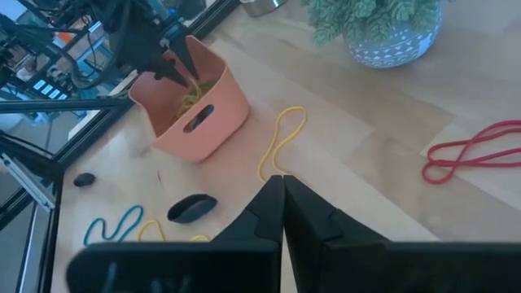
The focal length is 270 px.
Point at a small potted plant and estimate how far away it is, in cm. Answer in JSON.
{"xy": [387, 28], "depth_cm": 21.5}
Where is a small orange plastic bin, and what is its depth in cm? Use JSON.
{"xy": [158, 94], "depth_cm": 46.7}
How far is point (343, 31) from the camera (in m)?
0.249
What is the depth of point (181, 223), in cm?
32.0
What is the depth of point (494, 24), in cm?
25.5
